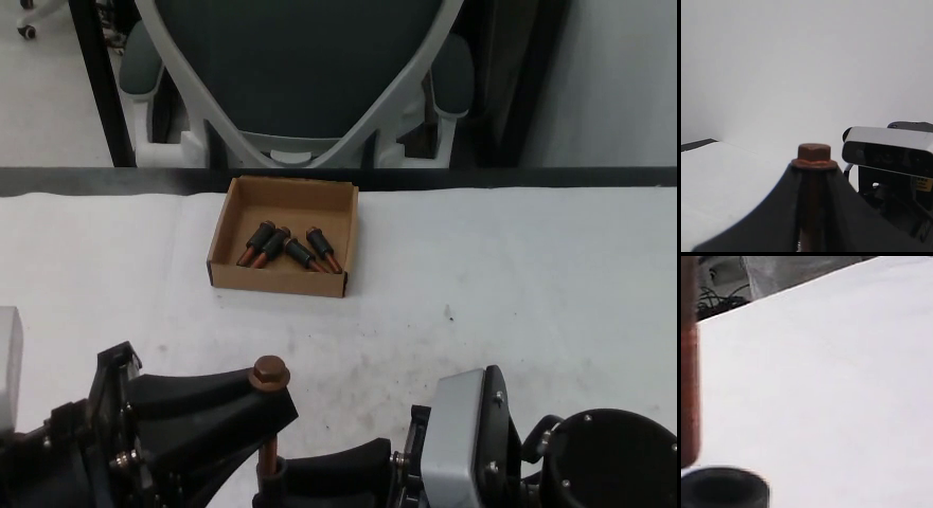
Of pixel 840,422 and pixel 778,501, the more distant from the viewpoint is pixel 840,422.
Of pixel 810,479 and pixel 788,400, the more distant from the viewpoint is pixel 788,400.
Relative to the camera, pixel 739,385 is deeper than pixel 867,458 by 0.123 metres.
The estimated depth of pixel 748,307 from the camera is 0.696 metres.
